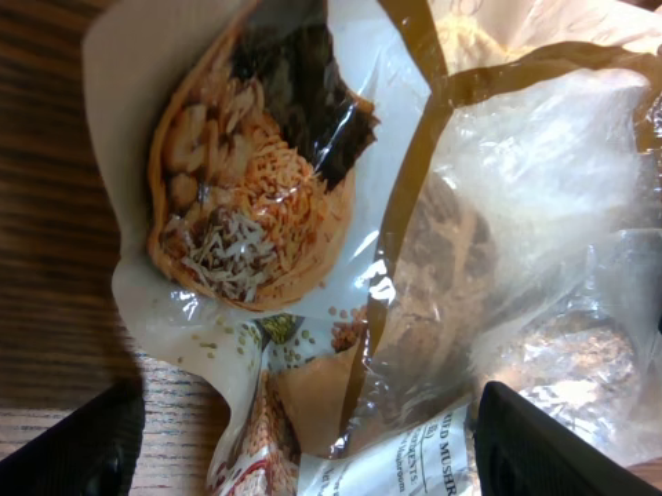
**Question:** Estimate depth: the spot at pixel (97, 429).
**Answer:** Looks like 0.072 metres.

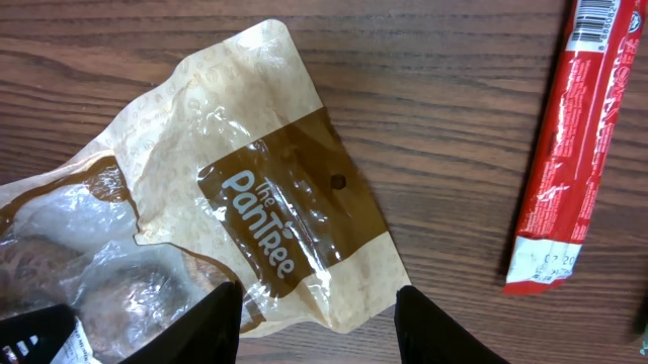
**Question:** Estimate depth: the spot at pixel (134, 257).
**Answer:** Looks like 0.165 metres.

